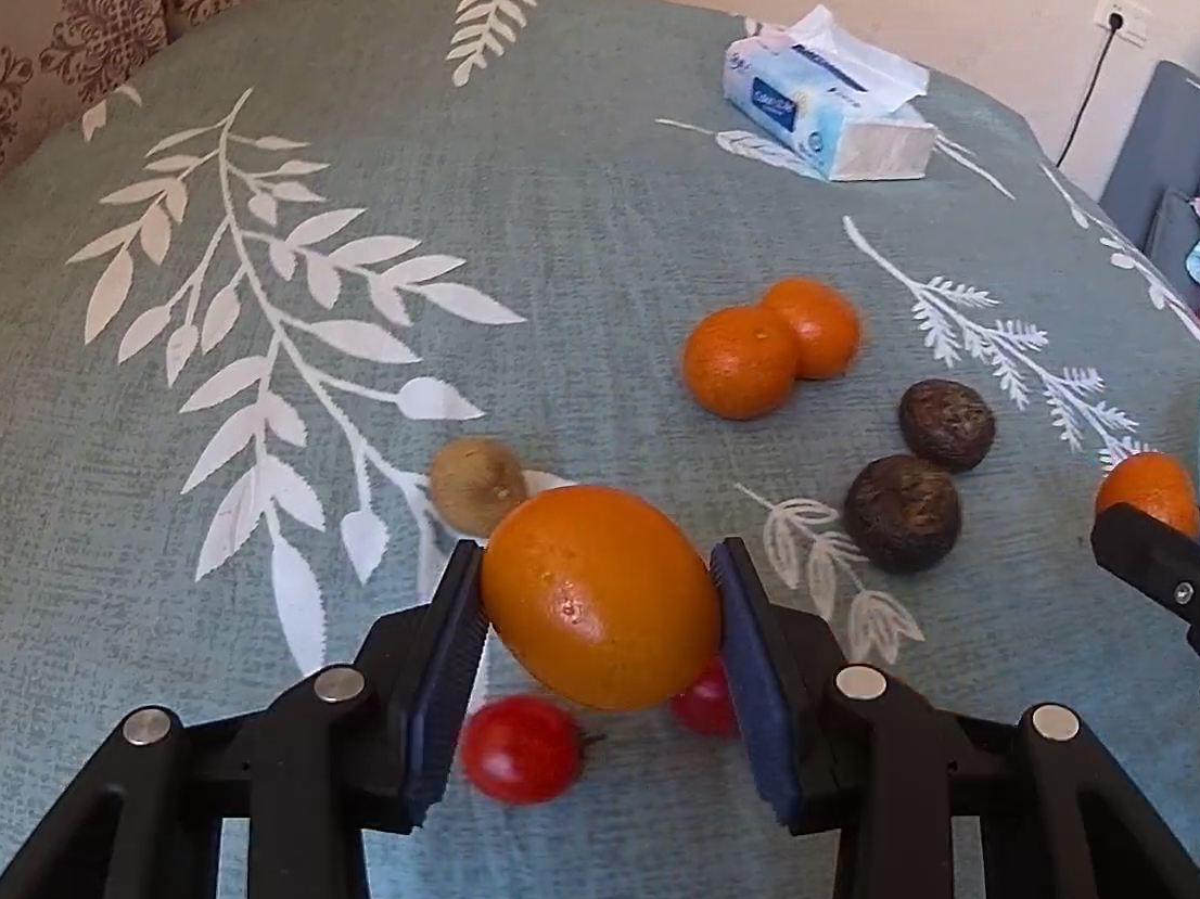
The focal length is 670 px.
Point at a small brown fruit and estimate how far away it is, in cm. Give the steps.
Pixel: (476, 475)
Endpoints: (440, 516), (509, 448)
Apparent size = √((509 - 440)² + (516 - 448)²) = 97 px
True size ≈ 2.7 cm
Distance = focal length × true size / apparent size = 670 × 2.7 / 97 = 18.6 cm
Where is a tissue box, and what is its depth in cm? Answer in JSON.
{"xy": [790, 88], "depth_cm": 36.9}
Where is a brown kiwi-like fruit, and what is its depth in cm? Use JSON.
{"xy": [905, 510], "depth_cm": 18.7}
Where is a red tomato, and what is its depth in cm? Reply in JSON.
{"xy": [519, 744], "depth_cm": 12.6}
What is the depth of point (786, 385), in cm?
22.2
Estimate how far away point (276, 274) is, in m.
0.249
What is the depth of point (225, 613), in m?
0.154
